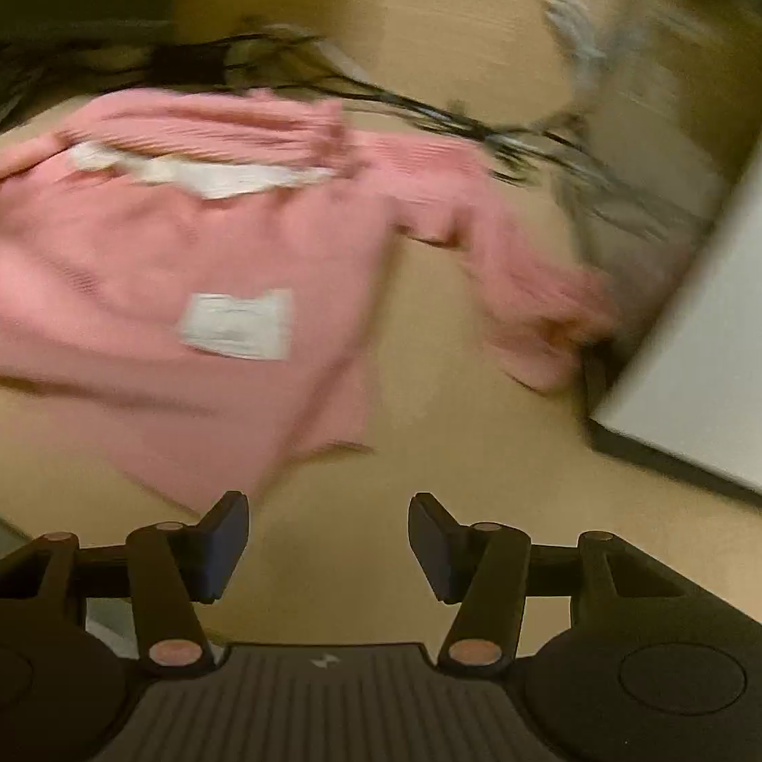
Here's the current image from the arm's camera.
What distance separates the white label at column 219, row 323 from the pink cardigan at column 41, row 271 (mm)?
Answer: Approx. 117 mm.
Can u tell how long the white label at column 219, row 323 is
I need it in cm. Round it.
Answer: Approx. 6 cm.
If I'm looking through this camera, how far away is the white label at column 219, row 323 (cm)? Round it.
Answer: Approx. 25 cm.
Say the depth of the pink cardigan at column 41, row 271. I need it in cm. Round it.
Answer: Approx. 26 cm.
